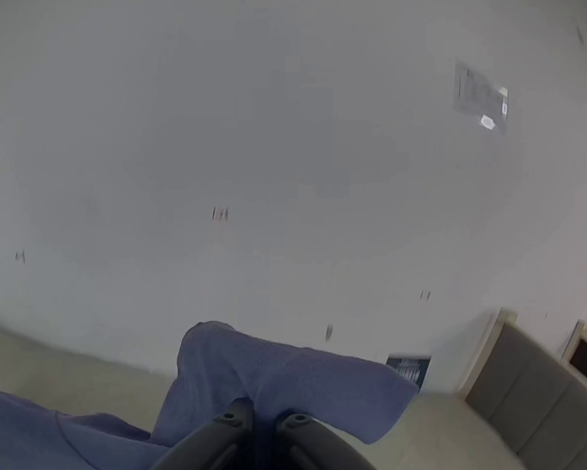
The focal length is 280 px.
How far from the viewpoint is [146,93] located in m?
0.591

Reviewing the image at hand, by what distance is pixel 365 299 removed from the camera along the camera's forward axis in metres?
0.748

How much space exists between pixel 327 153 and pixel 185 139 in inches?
13.33

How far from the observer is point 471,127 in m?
0.703

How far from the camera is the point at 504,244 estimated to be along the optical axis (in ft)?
2.553

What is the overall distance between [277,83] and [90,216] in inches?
22.79

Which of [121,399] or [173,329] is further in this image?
[173,329]

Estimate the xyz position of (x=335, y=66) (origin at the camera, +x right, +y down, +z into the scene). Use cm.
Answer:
(11.1, -42.3, 63.6)

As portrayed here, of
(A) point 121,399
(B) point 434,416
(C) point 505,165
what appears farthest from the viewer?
(C) point 505,165

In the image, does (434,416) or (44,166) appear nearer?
(44,166)

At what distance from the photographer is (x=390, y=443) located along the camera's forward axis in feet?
1.827

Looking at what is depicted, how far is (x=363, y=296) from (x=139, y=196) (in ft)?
2.095

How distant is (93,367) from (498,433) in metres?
1.234

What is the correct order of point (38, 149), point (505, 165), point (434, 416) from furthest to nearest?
1. point (505, 165)
2. point (434, 416)
3. point (38, 149)

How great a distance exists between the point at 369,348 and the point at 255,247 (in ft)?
1.477

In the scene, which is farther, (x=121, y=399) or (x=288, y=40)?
(x=288, y=40)

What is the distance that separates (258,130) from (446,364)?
36.97 inches

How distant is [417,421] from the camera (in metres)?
0.653

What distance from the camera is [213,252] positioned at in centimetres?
67.7

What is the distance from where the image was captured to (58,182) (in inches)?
23.24

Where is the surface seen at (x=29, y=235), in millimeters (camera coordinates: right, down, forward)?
(-775, -34, 596)

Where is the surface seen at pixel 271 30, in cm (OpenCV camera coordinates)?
(-4.2, -51.6, 60.1)

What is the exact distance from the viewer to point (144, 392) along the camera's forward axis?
57.4 centimetres
